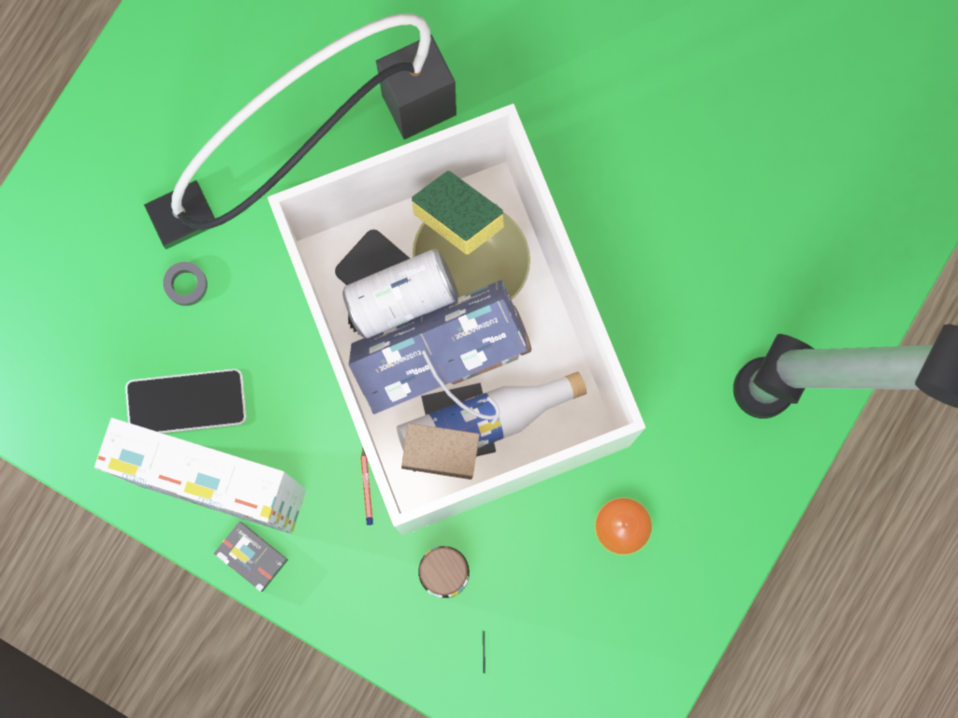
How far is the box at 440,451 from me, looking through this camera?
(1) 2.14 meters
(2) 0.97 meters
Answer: (1)
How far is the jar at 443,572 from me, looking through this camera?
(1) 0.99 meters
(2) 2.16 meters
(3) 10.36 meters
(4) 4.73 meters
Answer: (2)
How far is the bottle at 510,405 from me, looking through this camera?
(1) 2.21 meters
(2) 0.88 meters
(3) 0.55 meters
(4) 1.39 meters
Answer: (1)
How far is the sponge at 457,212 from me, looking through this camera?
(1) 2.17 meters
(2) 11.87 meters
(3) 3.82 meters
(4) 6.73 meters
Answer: (1)
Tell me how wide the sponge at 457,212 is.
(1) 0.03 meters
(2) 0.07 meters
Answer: (2)
